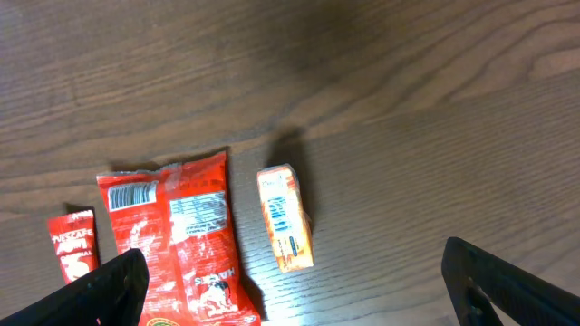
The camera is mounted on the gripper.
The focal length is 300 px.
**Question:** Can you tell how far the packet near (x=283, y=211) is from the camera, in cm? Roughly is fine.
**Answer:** 21 centimeters.

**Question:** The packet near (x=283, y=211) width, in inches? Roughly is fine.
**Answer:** 1 inch.

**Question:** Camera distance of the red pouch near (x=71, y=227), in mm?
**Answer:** 258 millimeters.

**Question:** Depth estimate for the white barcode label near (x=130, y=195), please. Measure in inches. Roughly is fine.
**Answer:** 9 inches.

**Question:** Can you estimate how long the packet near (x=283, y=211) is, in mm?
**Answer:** 76 millimeters.

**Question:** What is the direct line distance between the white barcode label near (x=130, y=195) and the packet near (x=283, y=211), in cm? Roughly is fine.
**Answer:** 13 centimeters.

